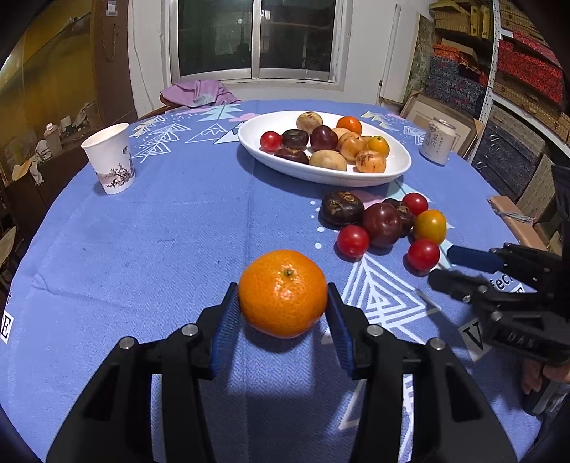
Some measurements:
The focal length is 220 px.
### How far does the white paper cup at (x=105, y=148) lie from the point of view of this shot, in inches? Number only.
7.4

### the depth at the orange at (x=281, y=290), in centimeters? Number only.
9.6

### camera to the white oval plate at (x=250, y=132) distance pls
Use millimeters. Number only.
304

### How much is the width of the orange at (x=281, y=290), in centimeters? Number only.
4.4

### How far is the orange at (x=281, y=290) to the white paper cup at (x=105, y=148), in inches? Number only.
10.5

